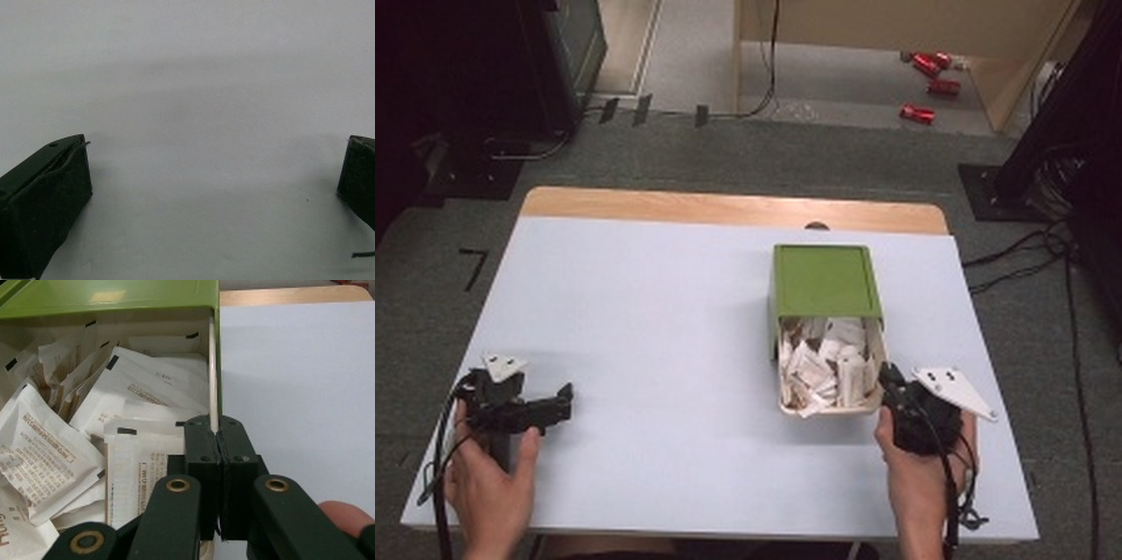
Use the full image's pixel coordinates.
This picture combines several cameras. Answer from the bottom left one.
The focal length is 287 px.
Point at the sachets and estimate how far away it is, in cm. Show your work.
Location: (41, 449)
Endpoints: (0, 422), (76, 497)
Size in the image = sqrt((76 - 0)**2 + (497 - 422)**2) = 107 px
Physical size ~ 5.4 cm
Distance = focal length * physical size / size in the image = 287 * 5.4 / 107 = 14.5 cm
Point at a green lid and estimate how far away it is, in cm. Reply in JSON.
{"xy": [106, 291], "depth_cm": 15.9}
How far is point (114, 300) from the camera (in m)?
0.148
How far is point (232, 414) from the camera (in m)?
0.260
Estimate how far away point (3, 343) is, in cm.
17.2
